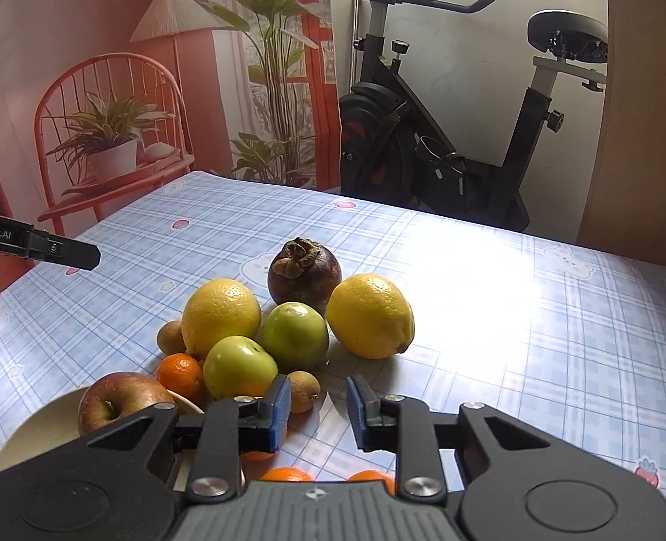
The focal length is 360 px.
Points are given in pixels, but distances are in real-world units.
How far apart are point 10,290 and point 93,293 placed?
19.2 centimetres

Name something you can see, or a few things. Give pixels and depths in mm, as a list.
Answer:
- dark mangosteen (303, 273): 269 mm
- red apple (118, 402): 158 mm
- potted plant (109, 151): 772 mm
- cream plate (36, 434): 173 mm

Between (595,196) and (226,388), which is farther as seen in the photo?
(595,196)

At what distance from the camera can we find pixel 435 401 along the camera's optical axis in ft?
0.724

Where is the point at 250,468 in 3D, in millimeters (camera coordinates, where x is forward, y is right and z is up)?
(184, -47, -114)

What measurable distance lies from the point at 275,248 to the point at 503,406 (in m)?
0.278

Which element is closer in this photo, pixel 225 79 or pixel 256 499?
pixel 256 499

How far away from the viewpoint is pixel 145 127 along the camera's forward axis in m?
0.808

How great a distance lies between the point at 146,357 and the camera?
0.265 meters

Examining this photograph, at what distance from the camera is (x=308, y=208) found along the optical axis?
47.6cm

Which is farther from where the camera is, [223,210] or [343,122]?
[343,122]

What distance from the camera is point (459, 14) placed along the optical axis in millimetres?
990

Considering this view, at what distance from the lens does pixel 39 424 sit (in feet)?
0.580

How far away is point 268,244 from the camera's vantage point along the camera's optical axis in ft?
1.317

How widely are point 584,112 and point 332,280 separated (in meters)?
1.092

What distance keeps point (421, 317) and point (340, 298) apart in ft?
0.272

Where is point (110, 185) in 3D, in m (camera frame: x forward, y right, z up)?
(0.812, -0.583, 0.233)

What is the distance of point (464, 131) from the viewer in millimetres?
1227
